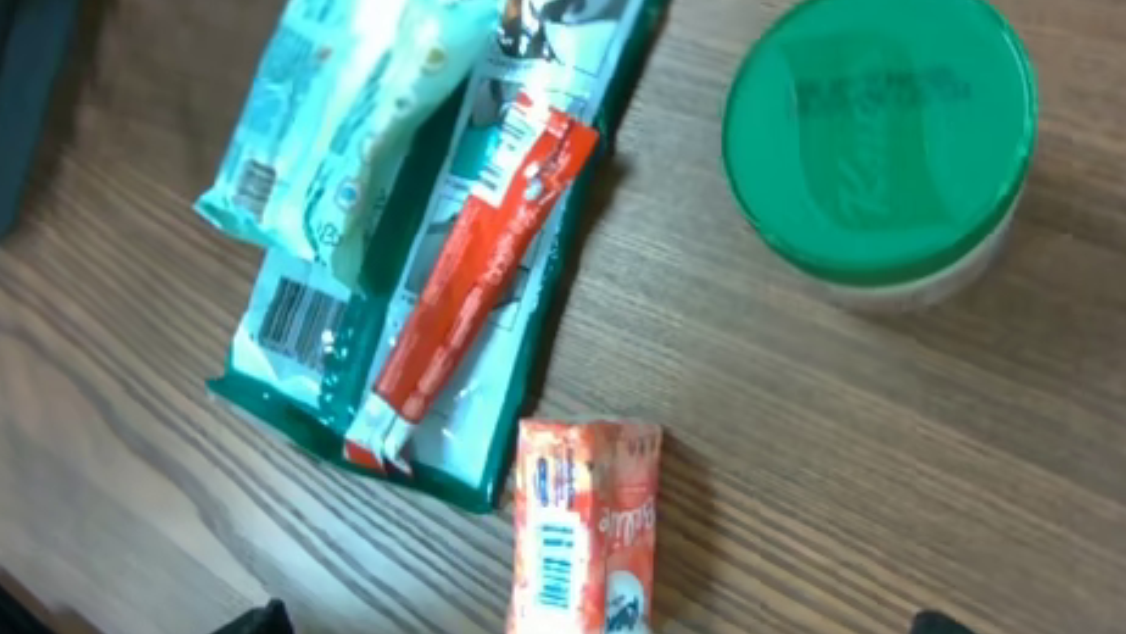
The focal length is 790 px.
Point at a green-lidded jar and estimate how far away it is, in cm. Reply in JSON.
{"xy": [876, 130], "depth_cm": 16.8}
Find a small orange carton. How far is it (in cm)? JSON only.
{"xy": [586, 540], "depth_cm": 22.5}
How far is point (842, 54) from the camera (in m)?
0.172
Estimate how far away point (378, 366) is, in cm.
30.5
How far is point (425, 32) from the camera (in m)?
0.274
